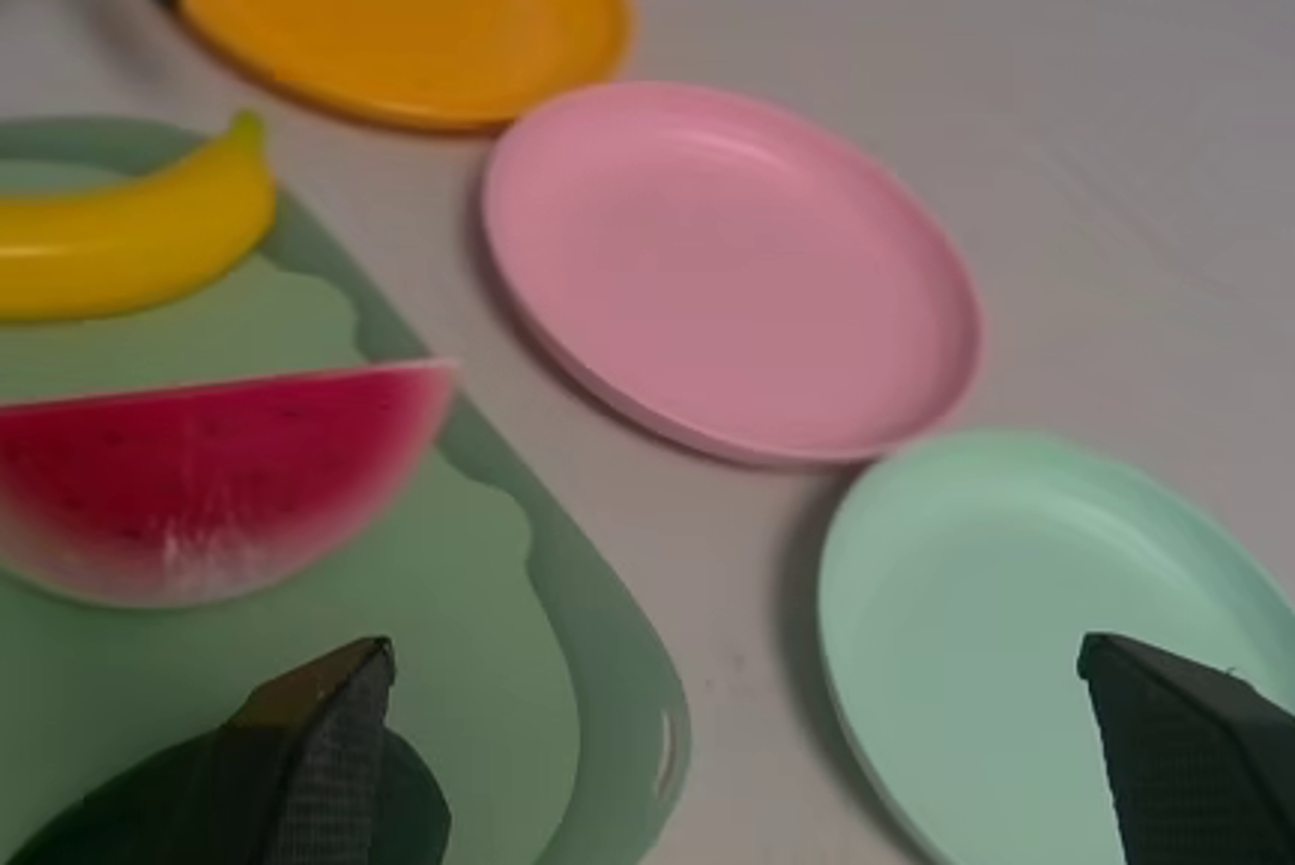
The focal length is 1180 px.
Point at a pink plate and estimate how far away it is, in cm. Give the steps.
Position in the image: (707, 255)
Endpoints: (493, 157), (964, 392)
Size in the image = sqrt((964 - 493)^2 + (392 - 157)^2) = 526 px
Physical size ≈ 20.0 cm
Distance from the camera = focal length * physical size / size in the image = 1180 * 20.0 / 526 = 44.9 cm
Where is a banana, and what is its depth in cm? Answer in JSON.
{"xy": [130, 246], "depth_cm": 36.0}
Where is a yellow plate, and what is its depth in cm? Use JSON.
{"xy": [402, 7], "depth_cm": 50.5}
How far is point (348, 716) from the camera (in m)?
0.112
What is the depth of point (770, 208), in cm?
49.5
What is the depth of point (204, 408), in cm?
27.4
